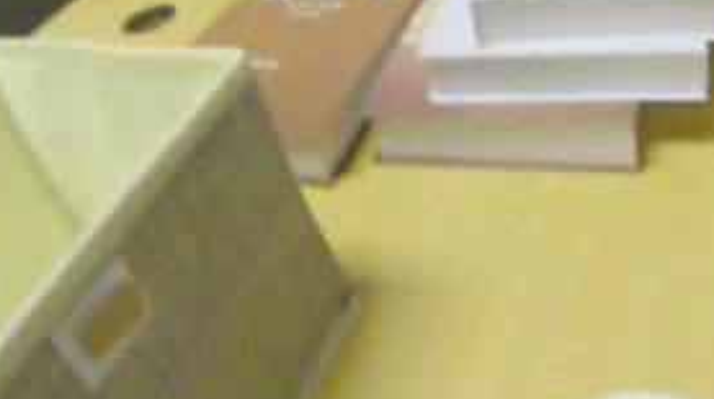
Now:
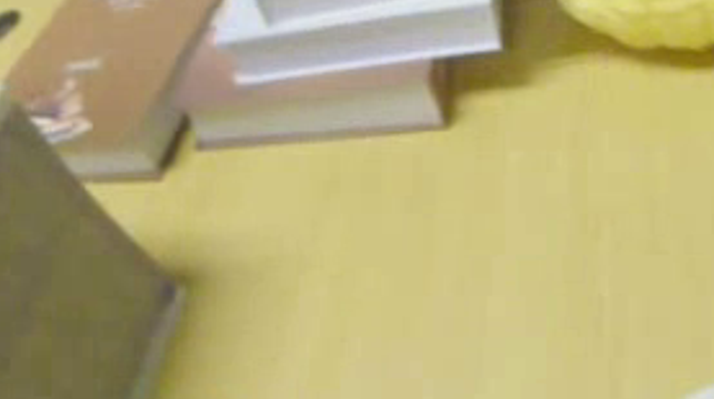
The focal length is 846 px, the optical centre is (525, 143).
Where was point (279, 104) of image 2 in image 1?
[470, 127]
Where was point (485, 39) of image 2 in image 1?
[693, 88]
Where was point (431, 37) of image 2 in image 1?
[639, 79]
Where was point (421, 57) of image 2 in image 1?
[626, 98]
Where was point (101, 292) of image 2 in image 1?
[292, 286]
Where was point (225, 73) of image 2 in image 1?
[419, 89]
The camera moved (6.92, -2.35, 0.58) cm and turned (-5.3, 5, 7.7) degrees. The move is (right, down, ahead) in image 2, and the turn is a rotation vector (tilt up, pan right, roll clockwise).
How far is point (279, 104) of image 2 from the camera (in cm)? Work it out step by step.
In image 1: (470, 127)
Lens distortion: too large to triangulate
Estimated depth ≈ 48.9 cm
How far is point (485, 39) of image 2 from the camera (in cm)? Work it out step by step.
In image 1: (693, 88)
Lens distortion: too large to triangulate
Estimated depth ≈ 47.8 cm
